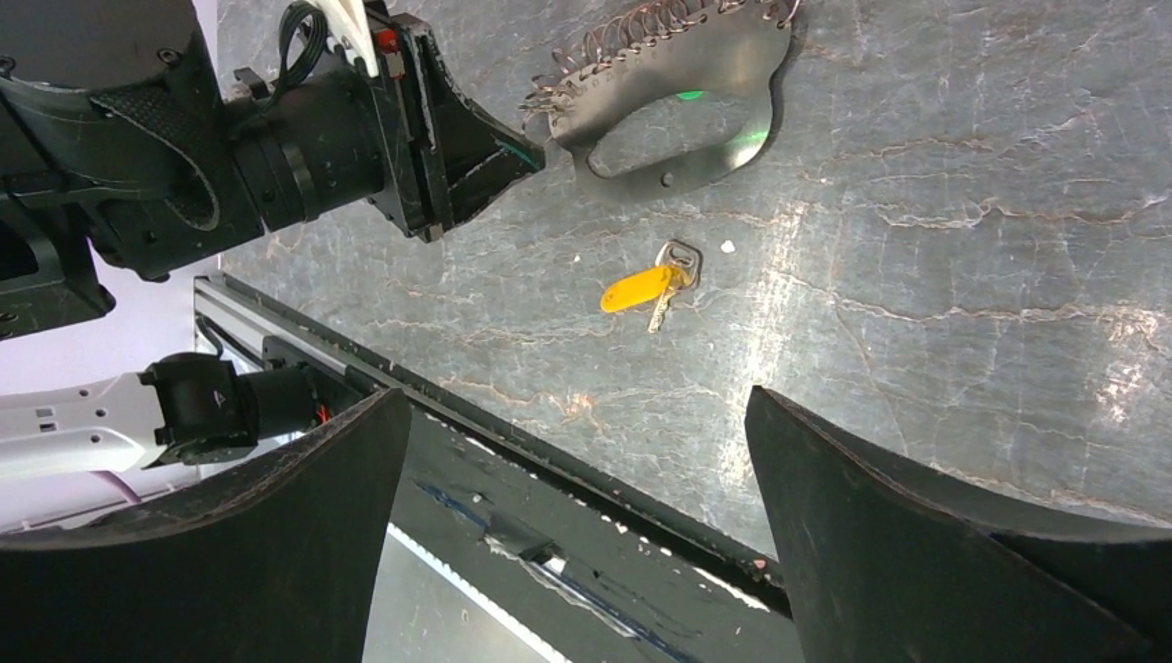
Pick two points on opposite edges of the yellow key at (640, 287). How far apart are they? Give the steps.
Real size ≈ 5.1 cm
Opposite edges: (600, 301), (683, 273)
Size in the image = √((683 - 600)² + (301 - 273)²) = 88 px
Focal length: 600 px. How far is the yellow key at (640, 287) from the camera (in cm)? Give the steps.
Depth = focal length · real size / size in the image = 600 · 5.1 / 88 = 34.8 cm
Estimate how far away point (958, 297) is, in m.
0.242
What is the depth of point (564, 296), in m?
0.372
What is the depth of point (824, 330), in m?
0.277
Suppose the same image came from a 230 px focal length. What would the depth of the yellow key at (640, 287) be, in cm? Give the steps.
Depth = focal length · real size / size in the image = 230 · 5.1 / 88 = 13.3 cm
